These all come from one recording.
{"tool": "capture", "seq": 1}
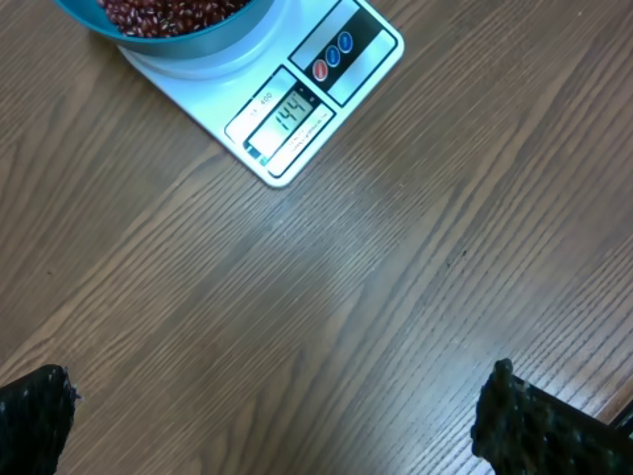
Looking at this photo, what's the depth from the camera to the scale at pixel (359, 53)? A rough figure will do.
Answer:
33 cm.
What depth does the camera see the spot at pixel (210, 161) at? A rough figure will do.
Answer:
33 cm.
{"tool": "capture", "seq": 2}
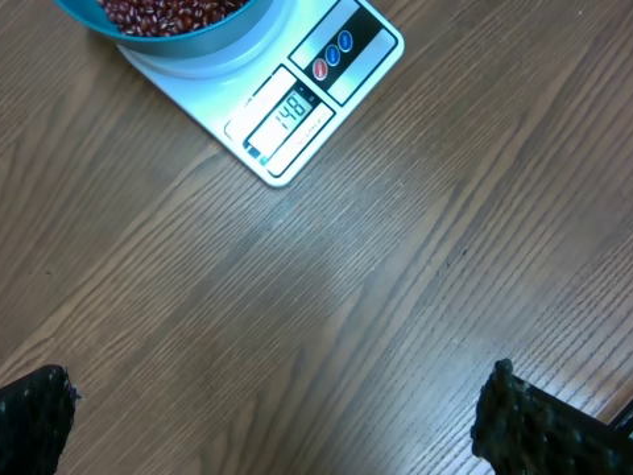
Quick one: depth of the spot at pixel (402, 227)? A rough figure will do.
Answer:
34 cm.
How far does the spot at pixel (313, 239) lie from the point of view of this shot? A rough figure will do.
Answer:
34 cm.
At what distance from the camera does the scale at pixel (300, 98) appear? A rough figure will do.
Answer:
32 cm.
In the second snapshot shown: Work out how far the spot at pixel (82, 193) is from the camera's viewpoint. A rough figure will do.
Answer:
33 cm.
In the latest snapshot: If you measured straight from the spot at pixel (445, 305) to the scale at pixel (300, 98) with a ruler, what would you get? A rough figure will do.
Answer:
19 cm.
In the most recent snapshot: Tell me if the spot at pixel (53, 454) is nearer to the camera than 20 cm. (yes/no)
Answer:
Yes.
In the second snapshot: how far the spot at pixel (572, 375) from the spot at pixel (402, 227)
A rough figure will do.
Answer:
17 cm.
